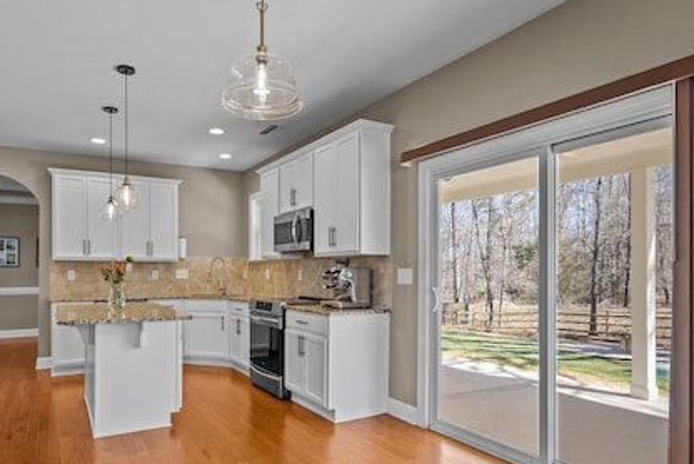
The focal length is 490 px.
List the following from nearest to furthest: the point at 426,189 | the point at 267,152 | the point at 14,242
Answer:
the point at 426,189 → the point at 267,152 → the point at 14,242

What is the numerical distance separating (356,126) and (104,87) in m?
2.07

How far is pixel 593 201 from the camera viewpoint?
286cm

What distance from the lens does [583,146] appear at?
2.92 m

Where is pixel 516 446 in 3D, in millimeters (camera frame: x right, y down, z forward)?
(1067, 1375, 3108)

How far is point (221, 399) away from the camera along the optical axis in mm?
4299

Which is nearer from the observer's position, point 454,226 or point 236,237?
point 454,226

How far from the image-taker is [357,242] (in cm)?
399

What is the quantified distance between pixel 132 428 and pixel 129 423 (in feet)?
0.15

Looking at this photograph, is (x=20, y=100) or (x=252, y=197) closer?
(x=20, y=100)

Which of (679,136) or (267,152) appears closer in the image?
(679,136)

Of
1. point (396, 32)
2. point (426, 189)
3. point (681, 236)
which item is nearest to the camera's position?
point (681, 236)

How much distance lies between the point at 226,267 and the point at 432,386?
4.06m

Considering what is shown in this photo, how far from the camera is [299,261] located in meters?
5.63

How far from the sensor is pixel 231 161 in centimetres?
655

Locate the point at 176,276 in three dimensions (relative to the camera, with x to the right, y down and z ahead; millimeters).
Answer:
(-2390, 620, 6521)

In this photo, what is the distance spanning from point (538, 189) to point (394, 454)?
189 cm

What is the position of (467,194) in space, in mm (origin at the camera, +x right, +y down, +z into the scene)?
(845, -252, 3638)

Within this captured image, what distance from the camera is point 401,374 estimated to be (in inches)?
154

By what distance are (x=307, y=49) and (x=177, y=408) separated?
279 centimetres

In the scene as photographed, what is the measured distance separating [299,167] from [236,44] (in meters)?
1.67

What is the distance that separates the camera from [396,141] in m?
4.14

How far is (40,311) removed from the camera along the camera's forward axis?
549 centimetres
